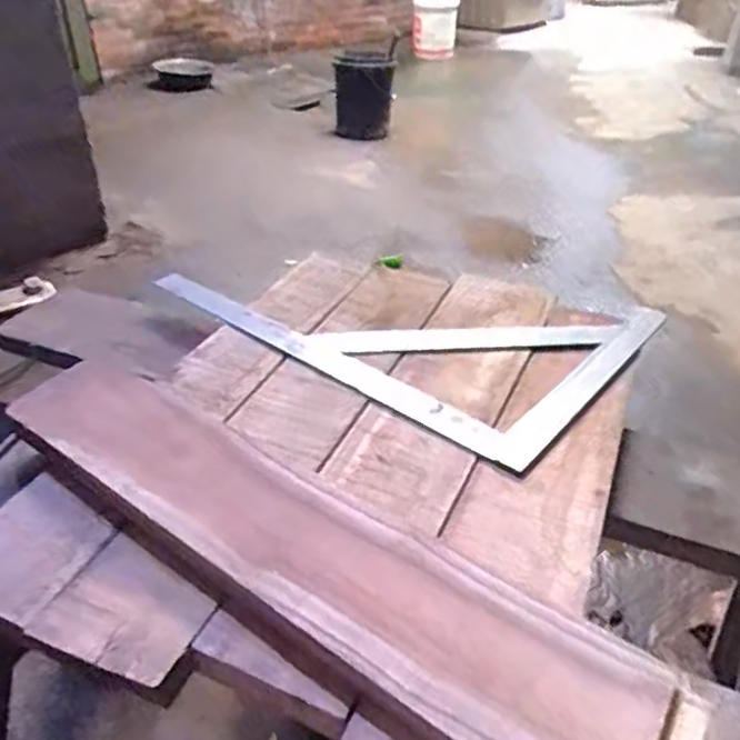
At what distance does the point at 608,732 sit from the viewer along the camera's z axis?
44.6cm

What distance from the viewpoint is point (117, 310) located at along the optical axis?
39.62 inches

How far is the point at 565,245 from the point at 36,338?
1.877 metres

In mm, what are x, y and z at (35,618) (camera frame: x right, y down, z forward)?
(-273, 202, 557)

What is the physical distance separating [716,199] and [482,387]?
7.283 ft

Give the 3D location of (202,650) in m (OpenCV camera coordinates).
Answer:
(-0.128, 0.214, 0.522)

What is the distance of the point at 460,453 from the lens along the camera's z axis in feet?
2.299

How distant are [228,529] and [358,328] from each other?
36.9cm

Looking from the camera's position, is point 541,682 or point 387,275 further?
point 387,275

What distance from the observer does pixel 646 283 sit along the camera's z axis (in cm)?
219.5

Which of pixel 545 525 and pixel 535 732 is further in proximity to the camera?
pixel 545 525

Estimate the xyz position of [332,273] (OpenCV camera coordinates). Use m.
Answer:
(-0.055, -0.142, 1.011)

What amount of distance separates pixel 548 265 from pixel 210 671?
1.949 metres

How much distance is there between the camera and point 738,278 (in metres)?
2.128

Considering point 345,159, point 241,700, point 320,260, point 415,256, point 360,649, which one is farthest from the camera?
point 345,159

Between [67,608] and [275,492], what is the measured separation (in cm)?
19.2

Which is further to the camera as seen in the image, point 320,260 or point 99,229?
point 99,229

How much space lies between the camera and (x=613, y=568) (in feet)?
3.965

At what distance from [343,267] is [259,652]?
2.073ft

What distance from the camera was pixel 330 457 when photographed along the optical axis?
69.6 cm

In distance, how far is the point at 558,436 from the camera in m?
0.725

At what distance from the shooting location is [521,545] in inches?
23.96

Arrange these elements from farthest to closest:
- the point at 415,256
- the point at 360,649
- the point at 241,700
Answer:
1. the point at 415,256
2. the point at 241,700
3. the point at 360,649
